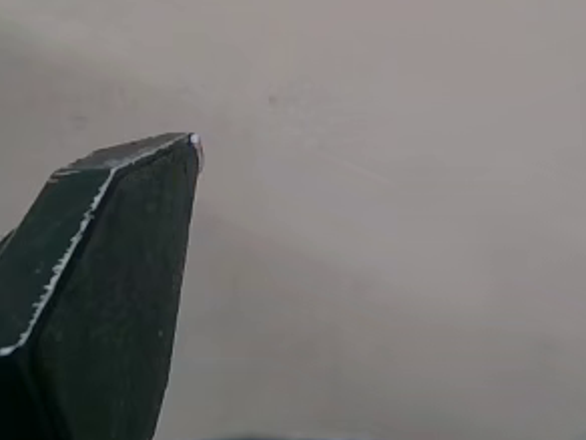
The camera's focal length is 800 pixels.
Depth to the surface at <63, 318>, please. It's about 6.6cm away.
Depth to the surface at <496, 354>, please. It's about 16.3cm away.
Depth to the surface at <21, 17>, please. It's about 19.0cm away.
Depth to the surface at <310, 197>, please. It's about 18.0cm away.
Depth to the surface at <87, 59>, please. It's about 18.9cm away.
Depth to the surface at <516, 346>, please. It's about 16.3cm away.
